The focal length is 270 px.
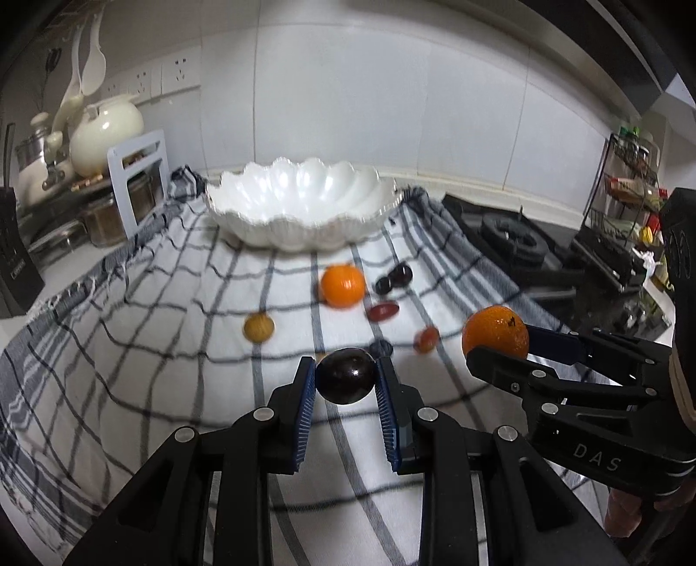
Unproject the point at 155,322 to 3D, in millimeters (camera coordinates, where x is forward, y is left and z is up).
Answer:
(226, 196, -28)

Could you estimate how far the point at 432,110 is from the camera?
42.9 centimetres

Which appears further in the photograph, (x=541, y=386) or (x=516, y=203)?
(x=516, y=203)

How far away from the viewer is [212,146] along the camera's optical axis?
0.424m

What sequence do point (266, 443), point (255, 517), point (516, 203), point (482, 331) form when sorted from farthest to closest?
point (516, 203) → point (482, 331) → point (266, 443) → point (255, 517)

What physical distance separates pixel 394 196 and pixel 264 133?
0.951 feet

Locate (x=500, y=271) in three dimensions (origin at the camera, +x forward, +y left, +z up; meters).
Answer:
(0.267, -0.176, 0.027)

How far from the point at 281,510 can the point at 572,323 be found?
39.1 centimetres

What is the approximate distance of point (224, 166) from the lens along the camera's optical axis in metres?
0.457

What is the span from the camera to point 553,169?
523 millimetres

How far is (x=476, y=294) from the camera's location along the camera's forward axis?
0.283m

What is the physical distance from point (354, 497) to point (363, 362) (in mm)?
101

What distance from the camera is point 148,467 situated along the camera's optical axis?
0.147 feet

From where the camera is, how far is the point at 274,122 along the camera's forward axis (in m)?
0.418

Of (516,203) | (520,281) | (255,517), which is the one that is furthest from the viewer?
(516,203)

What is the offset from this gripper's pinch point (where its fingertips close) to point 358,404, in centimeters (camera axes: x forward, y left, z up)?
(5.9, -1.1, -4.7)

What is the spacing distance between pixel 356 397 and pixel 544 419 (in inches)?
3.19

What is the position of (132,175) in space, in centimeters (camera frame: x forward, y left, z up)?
(28.2, 32.8, 18.6)

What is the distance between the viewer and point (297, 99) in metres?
0.394

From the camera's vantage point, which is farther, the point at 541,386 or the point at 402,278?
the point at 402,278

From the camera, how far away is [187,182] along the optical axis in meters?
0.412

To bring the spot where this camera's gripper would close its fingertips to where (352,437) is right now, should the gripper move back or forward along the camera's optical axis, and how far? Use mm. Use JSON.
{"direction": "forward", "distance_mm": 38}

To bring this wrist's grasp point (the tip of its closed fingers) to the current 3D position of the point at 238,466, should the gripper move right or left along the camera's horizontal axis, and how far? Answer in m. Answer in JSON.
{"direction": "left", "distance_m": 0.026}

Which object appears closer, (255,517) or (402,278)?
(255,517)

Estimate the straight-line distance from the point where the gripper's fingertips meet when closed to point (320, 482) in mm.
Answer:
88

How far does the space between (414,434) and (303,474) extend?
116mm

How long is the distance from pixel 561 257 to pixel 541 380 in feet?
1.174
